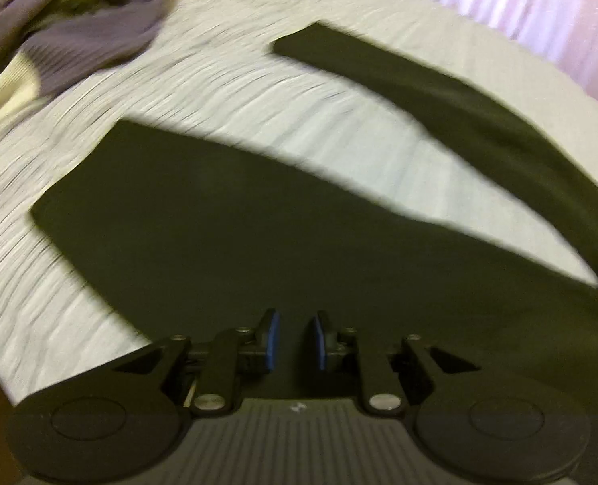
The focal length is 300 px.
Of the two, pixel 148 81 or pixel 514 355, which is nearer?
pixel 514 355

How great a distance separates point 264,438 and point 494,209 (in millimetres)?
297

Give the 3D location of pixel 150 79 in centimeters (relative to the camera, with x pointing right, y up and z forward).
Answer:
(-17.2, 19.1, 28.5)

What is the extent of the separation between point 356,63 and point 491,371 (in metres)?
0.406

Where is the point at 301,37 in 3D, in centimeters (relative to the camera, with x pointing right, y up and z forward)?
(0.4, 31.3, 38.7)

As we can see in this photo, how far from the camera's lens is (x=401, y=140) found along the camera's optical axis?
29.0cm

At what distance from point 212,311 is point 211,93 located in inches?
8.44

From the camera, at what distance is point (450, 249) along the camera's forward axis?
0.197 metres

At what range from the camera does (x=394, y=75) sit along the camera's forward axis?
0.353m

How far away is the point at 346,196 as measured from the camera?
0.681 feet

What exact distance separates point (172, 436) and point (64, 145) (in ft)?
1.016

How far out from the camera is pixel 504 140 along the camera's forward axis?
0.310 meters

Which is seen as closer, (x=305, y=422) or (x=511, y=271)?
(x=305, y=422)

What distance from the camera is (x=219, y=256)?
176 millimetres

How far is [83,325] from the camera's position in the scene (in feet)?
0.476

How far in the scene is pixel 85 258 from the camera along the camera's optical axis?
164mm

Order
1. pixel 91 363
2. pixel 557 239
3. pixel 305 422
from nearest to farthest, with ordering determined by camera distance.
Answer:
pixel 305 422 < pixel 91 363 < pixel 557 239
